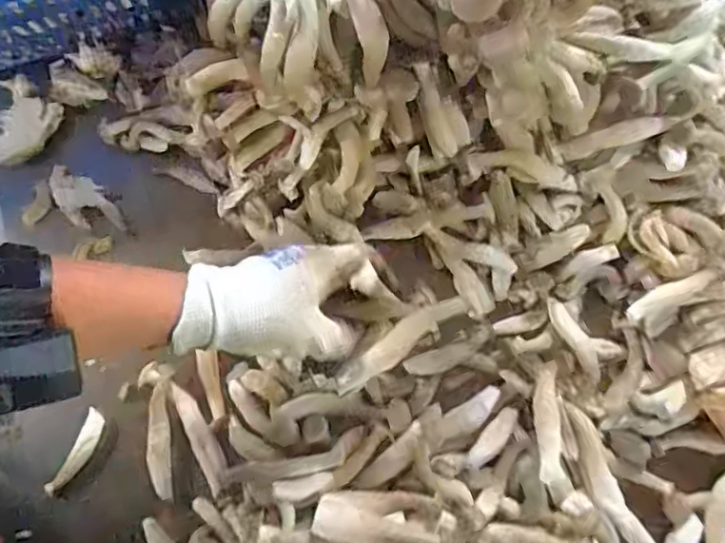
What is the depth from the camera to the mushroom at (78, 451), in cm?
47.4
